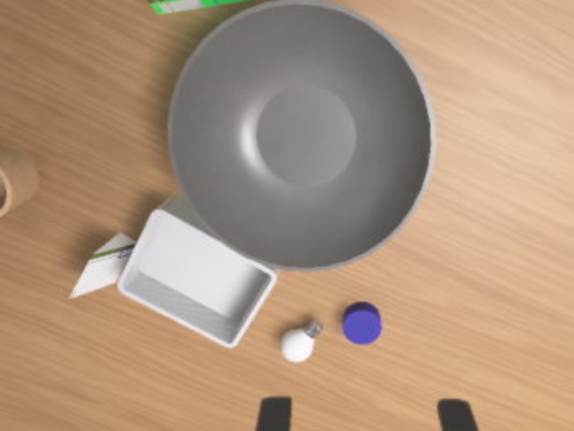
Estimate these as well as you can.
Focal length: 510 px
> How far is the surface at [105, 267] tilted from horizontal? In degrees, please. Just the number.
72
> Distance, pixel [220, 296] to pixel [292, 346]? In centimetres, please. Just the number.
7.3
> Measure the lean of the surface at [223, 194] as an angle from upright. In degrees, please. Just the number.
38
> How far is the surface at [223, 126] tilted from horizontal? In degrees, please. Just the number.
42
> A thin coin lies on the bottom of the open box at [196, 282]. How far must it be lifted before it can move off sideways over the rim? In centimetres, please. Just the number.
3.4
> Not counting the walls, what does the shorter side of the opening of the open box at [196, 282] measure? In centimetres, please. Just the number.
6.9
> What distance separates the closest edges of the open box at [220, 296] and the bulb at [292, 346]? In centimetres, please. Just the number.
3.2
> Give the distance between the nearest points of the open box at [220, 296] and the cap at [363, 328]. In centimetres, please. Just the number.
6.6
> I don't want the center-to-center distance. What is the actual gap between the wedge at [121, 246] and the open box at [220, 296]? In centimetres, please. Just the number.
0.6
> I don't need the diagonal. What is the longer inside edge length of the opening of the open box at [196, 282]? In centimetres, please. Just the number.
9.3
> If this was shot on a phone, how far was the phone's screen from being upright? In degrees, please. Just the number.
72
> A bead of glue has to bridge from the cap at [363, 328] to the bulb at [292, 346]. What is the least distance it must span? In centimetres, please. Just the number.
1.6
